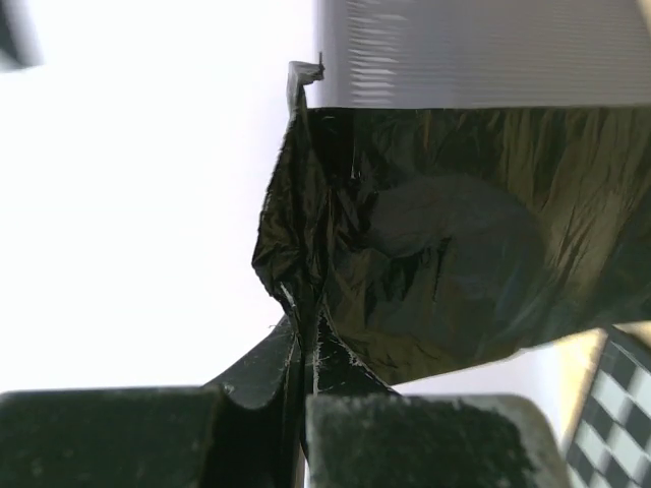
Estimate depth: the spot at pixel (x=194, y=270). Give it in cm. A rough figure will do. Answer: 55 cm or so.
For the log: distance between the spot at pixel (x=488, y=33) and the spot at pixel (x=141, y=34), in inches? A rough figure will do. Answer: Estimated: 19 in.
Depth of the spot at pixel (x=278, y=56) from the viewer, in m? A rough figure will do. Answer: About 0.58 m.
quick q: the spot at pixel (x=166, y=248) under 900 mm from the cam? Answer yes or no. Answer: Yes
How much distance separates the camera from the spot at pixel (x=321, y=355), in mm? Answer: Looks like 94 mm.
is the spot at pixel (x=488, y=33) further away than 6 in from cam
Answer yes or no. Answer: Yes
